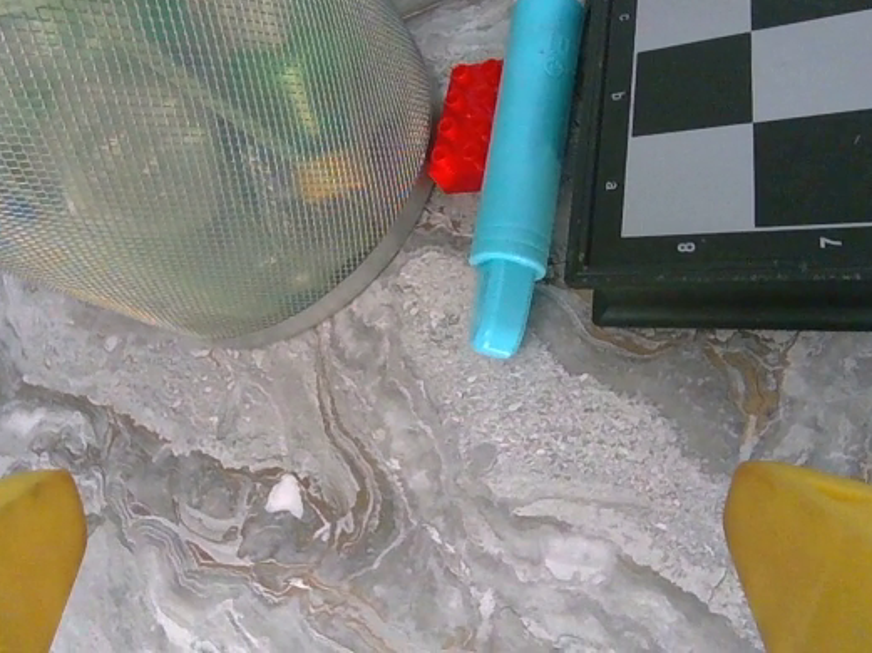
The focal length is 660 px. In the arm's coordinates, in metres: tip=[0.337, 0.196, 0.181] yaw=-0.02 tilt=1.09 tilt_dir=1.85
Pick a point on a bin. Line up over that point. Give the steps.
Bin: at (148, 101)
Spot straight below the gripper: (655, 588)
Offset right in the picture ≈ -0.093 m
Offset up in the picture ≈ 0.132 m
Picture right, in the arm's axes = (cos(yaw), sin(yaw)) = (cos(-0.02), sin(-0.02)) = (1.000, -0.020)
Picture up, in the arm's axes = (-sin(yaw), cos(yaw)) = (0.020, 1.000)
Move = offset right · picture right + offset up · picture up = -0.093 · (1.000, -0.020) + 0.132 · (0.020, 1.000) = (-0.090, 0.134) m
New position = tip + move = (0.337, 0.196) + (-0.090, 0.134) = (0.247, 0.330) m
Distance to move = √((-0.090)² + 0.134²) = 0.161 m
Lined up to begin with (within 0.02 m)? 0.161 ≥ 0.02, so no
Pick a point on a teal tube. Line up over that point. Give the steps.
Teal tube: at (534, 101)
Spot straight below the gripper: (655, 588)
Offset right in the picture ≈ -0.001 m
Offset up in the picture ≈ 0.184 m
Picture right, in the arm's axes = (cos(yaw), sin(yaw)) = (cos(-0.02), sin(-0.02)) = (1.000, -0.020)
Picture up, in the arm's axes = (-sin(yaw), cos(yaw)) = (0.020, 1.000)
Move = offset right · picture right + offset up · picture up = -0.001 · (1.000, -0.020) + 0.184 · (0.020, 1.000) = (0.003, 0.184) m
New position = tip + move = (0.337, 0.196) + (0.003, 0.184) = (0.340, 0.380) m
Distance to move = √(0.003² + 0.184²) = 0.184 m
Lined up to begin with (within 0.02 m)? 0.184 ≥ 0.02, so no
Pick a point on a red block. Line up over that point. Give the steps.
Red block: at (464, 128)
Spot straight below the gripper: (655, 588)
Offset right in the picture ≈ -0.039 m
Offset up in the picture ≈ 0.196 m
Picture right, in the arm's axes = (cos(yaw), sin(yaw)) = (cos(-0.02), sin(-0.02)) = (1.000, -0.020)
Picture up, in the arm's axes = (-sin(yaw), cos(yaw)) = (0.020, 1.000)
Move = offset right · picture right + offset up · picture up = -0.039 · (1.000, -0.020) + 0.196 · (0.020, 1.000) = (-0.035, 0.197) m
New position = tip + move = (0.337, 0.196) + (-0.035, 0.197) = (0.302, 0.393) m
Distance to move = √((-0.035)² + 0.197²) = 0.200 m
Lined up to begin with (within 0.02 m)? 0.200 ≥ 0.02, so no
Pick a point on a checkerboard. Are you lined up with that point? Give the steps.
Checkerboard: at (765, 69)
Spot straight below the gripper: (655, 588)
Offset right in the picture ≈ 0.081 m
Offset up in the picture ≈ 0.152 m
Picture right, in the arm's axes = (cos(yaw), sin(yaw)) = (cos(-0.02), sin(-0.02)) = (1.000, -0.020)
Picture up, in the arm's axes = (-sin(yaw), cos(yaw)) = (0.020, 1.000)
Move = offset right · picture right + offset up · picture up = 0.081 · (1.000, -0.020) + 0.152 · (0.020, 1.000) = (0.084, 0.150) m
New position = tip + move = (0.337, 0.196) + (0.084, 0.150) = (0.421, 0.346) m
Distance to move = √(0.084² + 0.150²) = 0.172 m
Lined up (within 0.02 m)? 0.172 ≥ 0.02, so no
